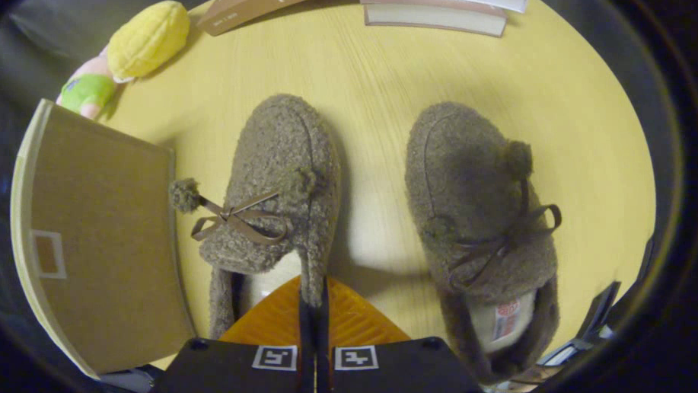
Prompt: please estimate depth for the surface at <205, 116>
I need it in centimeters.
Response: 23.8 cm

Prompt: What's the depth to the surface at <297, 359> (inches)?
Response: 2.6 in

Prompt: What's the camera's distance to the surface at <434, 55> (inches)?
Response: 8.2 in

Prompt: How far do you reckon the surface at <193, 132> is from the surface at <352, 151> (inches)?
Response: 7.4 in

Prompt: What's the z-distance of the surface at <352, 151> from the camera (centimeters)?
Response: 20.3 cm

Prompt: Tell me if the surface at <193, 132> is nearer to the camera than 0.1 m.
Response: nope

